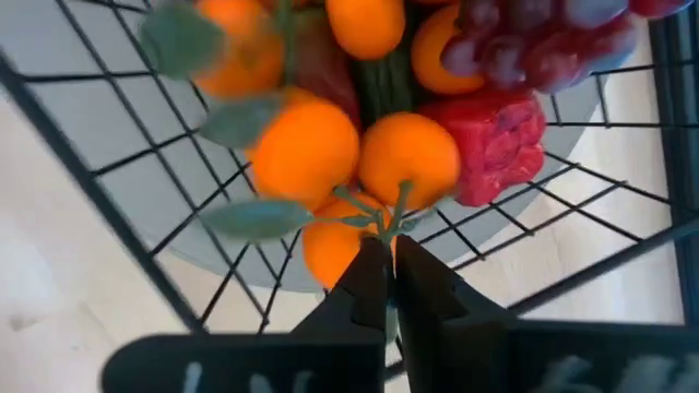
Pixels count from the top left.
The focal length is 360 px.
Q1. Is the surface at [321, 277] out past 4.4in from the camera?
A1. Yes.

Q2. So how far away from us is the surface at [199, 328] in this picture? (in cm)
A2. Approximately 12.0cm.

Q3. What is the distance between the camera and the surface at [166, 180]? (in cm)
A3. Approximately 22.5cm.

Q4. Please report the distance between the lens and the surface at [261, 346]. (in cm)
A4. Approximately 3.5cm.

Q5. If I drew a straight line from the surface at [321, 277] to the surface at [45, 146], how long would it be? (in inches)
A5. Approximately 7.5in.

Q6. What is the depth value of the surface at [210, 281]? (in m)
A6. Approximately 0.249m.

